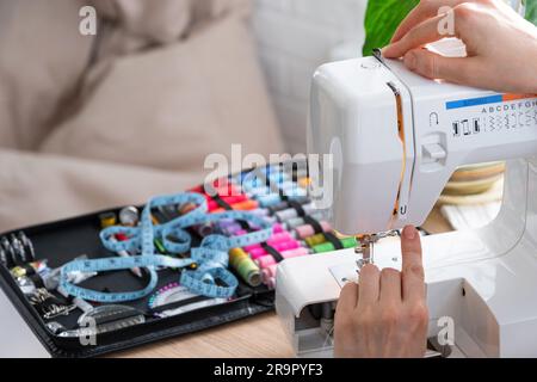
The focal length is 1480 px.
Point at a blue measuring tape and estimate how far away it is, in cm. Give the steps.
Location: (177, 246)
Endpoints: (62, 272), (270, 229)
Apparent span = √((270 - 62)² + (272 - 229)²) = 212 px
True span ≈ 19.8 cm
Distance from the camera = focal length × true span / apparent span = 1480 × 19.8 / 212 = 138.2 cm
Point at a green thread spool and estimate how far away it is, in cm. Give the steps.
Location: (331, 246)
Endpoints: (314, 250), (357, 241)
Apparent span = √((357 - 314)² + (250 - 241)²) = 44 px
True span ≈ 4.1 cm
Distance from the camera = focal length × true span / apparent span = 1480 × 4.1 / 44 = 137.9 cm
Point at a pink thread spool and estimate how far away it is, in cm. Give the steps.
Location: (284, 254)
Endpoints: (257, 263), (308, 251)
Apparent span = √((308 - 257)² + (263 - 251)²) = 52 px
True span ≈ 4.8 cm
Distance from the camera = focal length × true span / apparent span = 1480 × 4.8 / 52 = 136.6 cm
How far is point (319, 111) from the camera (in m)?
1.138
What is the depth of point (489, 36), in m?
1.111
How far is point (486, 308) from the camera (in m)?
1.181
